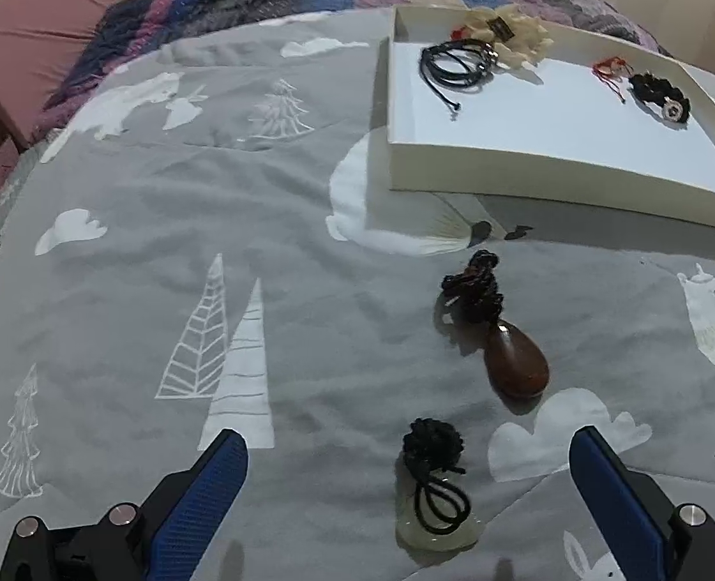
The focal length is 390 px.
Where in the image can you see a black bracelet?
[662,98]

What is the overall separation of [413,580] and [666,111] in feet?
1.344

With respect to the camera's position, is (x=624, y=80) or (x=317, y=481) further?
(x=624, y=80)

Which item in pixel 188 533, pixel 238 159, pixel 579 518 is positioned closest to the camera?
pixel 188 533

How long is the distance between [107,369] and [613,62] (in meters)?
0.495

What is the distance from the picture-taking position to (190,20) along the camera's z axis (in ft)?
3.473

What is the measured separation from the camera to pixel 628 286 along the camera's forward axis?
0.175m

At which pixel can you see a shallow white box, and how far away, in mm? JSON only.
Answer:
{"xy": [566, 172], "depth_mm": 184}

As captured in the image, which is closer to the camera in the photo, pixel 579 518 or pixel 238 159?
pixel 579 518

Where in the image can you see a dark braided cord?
(476, 290)

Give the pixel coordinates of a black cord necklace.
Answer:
(458, 63)

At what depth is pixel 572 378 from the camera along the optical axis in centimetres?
15.3

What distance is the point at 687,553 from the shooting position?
0.041 meters

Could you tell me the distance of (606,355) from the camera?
15.7 centimetres

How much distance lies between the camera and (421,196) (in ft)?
0.696

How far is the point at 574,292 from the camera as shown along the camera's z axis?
0.176 meters

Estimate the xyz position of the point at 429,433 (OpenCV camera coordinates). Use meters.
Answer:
(0.025, 0.051, 0.133)

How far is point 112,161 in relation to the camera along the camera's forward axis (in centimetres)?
26.1

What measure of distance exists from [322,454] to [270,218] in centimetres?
12.7

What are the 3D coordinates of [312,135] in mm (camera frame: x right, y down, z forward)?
(-32, -103, 247)

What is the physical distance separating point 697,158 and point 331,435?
365mm
